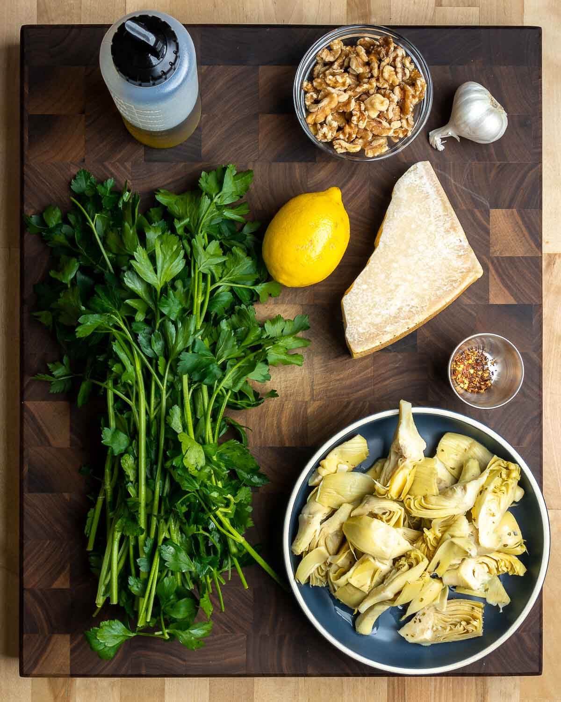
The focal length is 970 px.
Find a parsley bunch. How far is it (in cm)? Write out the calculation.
Location: (165, 390)
Edges: (158, 193), (176, 639)
Size in pixels = √((176 − 158)² + (639 − 193)²) = 446 px
Actual size ≈ 33.0 cm
Distance = focal length × actual size / size in pixels = 970 × 33.0 / 446 = 71.8 cm
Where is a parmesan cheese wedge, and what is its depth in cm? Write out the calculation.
Location: (409, 266)
Edges: (365, 354), (442, 189)
Size in pixels = √((442 − 365)² + (354 − 189)²) = 182 px
Actual size ≈ 14.2 cm
Distance = focal length × actual size / size in pixels = 970 × 14.2 / 182 = 75.7 cm
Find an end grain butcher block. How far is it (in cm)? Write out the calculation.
Location: (329, 365)
Edges: (127, 675), (402, 31)
Size in pixels = √((402 − 127)² + (675 − 31)²) = 700 px
Actual size ≈ 55.8 cm
Distance = focal length × actual size / size in pixels = 970 × 55.8 / 700 = 77.3 cm
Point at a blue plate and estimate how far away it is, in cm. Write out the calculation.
Location: (388, 624)
Edges: (384, 668), (470, 420)
Size in pixels = √((470 − 384)² + (668 − 420)²) = 262 px
Actual size ≈ 20.5 cm
Distance = focal length × actual size / size in pixels = 970 × 20.5 / 262 = 75.9 cm
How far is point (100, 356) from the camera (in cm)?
71.7
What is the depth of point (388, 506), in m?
0.723
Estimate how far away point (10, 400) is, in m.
0.816
